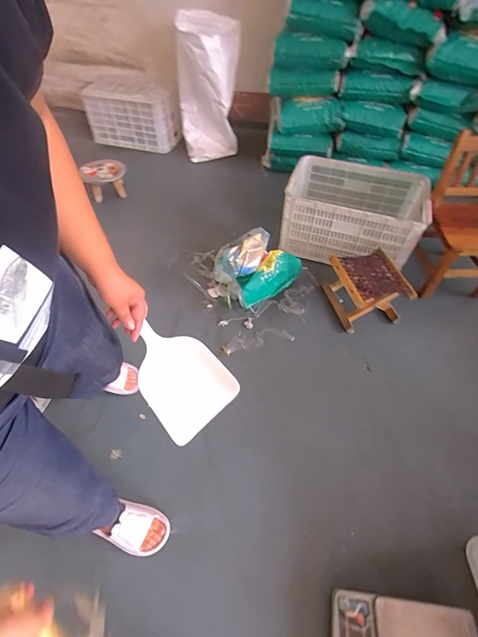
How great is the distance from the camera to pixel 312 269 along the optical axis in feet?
5.607

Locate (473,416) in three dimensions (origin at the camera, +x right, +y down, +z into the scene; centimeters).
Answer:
(85.0, 35.7, 115.5)

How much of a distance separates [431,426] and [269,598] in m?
0.746

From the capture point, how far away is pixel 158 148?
2453 mm

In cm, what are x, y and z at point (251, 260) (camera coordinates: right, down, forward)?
(5.2, -23.9, 132.1)

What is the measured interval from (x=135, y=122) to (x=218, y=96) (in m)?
0.781

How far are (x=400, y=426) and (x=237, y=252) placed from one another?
887mm

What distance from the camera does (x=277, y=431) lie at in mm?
1039

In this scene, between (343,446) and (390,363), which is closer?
(343,446)

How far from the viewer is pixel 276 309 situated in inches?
56.71

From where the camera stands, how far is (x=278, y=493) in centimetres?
96.2

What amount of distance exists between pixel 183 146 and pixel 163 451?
7.554 feet

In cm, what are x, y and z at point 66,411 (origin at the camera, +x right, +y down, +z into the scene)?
(-59.6, 32.1, 110.0)

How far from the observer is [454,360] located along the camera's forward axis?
126.1cm

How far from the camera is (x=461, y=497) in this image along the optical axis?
3.242ft

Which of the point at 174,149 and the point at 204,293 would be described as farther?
the point at 174,149

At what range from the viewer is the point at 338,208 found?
140.5cm

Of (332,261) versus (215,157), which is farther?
(215,157)

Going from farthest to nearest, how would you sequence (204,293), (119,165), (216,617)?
(119,165) > (204,293) > (216,617)

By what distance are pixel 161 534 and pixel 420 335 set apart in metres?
1.212

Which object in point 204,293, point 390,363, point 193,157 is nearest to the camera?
point 390,363

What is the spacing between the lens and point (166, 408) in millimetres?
573

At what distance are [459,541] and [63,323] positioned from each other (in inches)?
46.51
